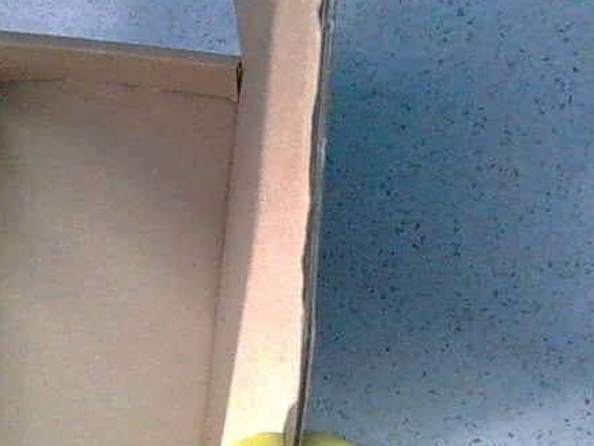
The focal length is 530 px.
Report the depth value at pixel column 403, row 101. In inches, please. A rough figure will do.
11
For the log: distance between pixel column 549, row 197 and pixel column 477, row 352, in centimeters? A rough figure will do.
8
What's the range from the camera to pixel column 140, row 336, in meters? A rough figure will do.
0.30
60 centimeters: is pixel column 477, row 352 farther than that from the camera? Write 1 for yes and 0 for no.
0
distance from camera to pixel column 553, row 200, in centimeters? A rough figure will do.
24
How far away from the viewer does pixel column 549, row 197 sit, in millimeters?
242
